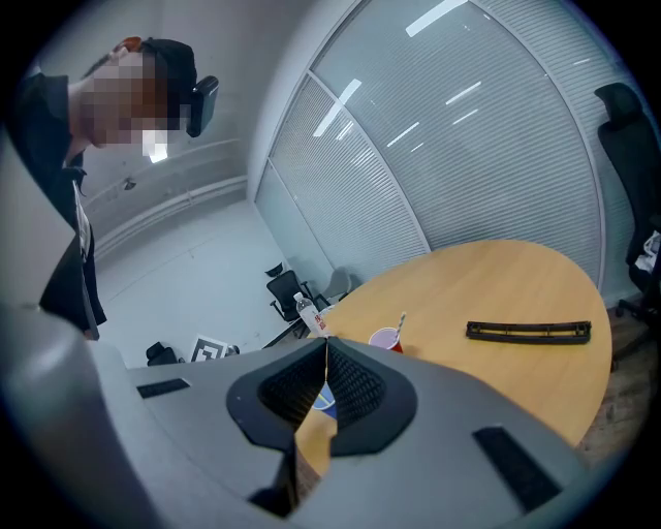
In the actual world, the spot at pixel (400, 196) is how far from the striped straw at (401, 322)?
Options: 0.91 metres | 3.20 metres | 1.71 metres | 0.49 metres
0.91 metres
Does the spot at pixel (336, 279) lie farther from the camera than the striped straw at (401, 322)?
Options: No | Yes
Yes
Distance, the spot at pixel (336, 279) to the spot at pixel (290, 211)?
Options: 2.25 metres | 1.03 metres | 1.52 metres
1.03 metres
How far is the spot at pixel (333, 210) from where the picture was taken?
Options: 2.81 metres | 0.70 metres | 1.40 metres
1.40 metres
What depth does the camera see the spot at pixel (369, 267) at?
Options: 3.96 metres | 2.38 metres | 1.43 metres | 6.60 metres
1.43 metres
